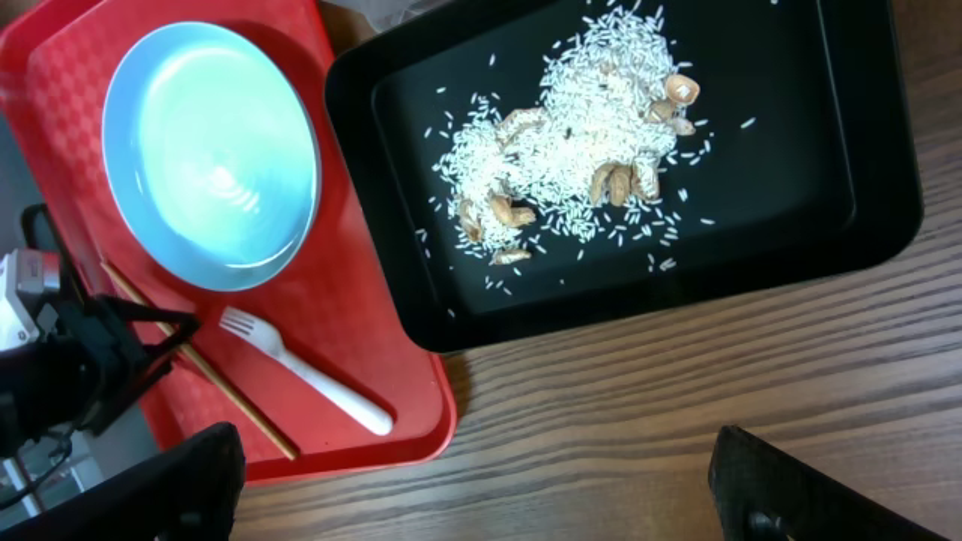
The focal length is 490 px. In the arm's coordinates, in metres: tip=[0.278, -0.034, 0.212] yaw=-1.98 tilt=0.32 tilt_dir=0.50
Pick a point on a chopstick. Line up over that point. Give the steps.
Chopstick: at (227, 389)
Going straight down, the gripper lands at: (570, 247)
Gap right in the image ≈ -0.279 m
Gap up in the image ≈ -0.138 m
Image right, in the arm's axes = (cos(yaw), sin(yaw)) = (cos(-1.98), sin(-1.98)) = (-0.398, -0.917)
Image up, in the arm's axes = (-sin(yaw), cos(yaw)) = (0.917, -0.398)
Move = gap right × image right + gap up × image up = -0.279 × (-0.398, -0.917) + (-0.138) × (0.917, -0.398) = (-0.016, 0.311) m
Goal = tip + move = (0.278, -0.034) + (-0.016, 0.311) = (0.262, 0.277) m
Distance to move = √((-0.016)² + 0.311²) = 0.311 m
Lined up to begin with (within 0.02 m)? 0.311 ≥ 0.02, so no
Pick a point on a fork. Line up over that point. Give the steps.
Fork: at (299, 368)
Going straight down, the gripper lands at: (570, 247)
Gap right in the image ≈ -0.202 m
Gap up in the image ≈ -0.107 m
Image right, in the arm's axes = (cos(yaw), sin(yaw)) = (cos(-1.98), sin(-1.98)) = (-0.398, -0.917)
Image up, in the arm's axes = (-sin(yaw), cos(yaw)) = (0.917, -0.398)
Move = gap right × image right + gap up × image up = -0.202 × (-0.398, -0.917) + (-0.107) × (0.917, -0.398) = (-0.018, 0.228) m
Goal = tip + move = (0.278, -0.034) + (-0.018, 0.228) = (0.260, 0.194) m
Distance to move = √((-0.018)² + 0.228²) = 0.229 m
Lined up to begin with (within 0.02 m)? 0.229 ≥ 0.02, so no
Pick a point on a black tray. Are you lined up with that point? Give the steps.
Black tray: at (874, 226)
Going straight down, the gripper lands at: (570, 247)
Gap right in the image ≈ 0.152 m
Gap up in the image ≈ 0.021 m
Image right, in the arm's axes = (cos(yaw), sin(yaw)) = (cos(-1.98), sin(-1.98)) = (-0.398, -0.917)
Image up, in the arm's axes = (-sin(yaw), cos(yaw)) = (0.917, -0.398)
Move = gap right × image right + gap up × image up = 0.152 × (-0.398, -0.917) + 0.021 × (0.917, -0.398) = (-0.041, -0.148) m
Goal = tip + move = (0.278, -0.034) + (-0.041, -0.148) = (0.237, -0.182) m
Distance to move = √((-0.041)² + (-0.148)²) = 0.154 m
Lined up (within 0.02 m)? 0.154 ≥ 0.02, so no
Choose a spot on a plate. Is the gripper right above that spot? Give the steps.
Plate: at (211, 151)
Going straight down, the gripper lands at: (570, 247)
Gap right in the image ≈ -0.263 m
Gap up in the image ≈ 0.058 m
Image right, in the arm's axes = (cos(yaw), sin(yaw)) = (cos(-1.98), sin(-1.98)) = (-0.398, -0.917)
Image up, in the arm's axes = (-sin(yaw), cos(yaw)) = (0.917, -0.398)
Move = gap right × image right + gap up × image up = -0.263 × (-0.398, -0.917) + 0.058 × (0.917, -0.398) = (0.158, 0.218) m
Goal = tip + move = (0.278, -0.034) + (0.158, 0.218) = (0.436, 0.184) m
Distance to move = √(0.158² + 0.218²) = 0.269 m
Lined up (within 0.02 m)? 0.269 ≥ 0.02, so no
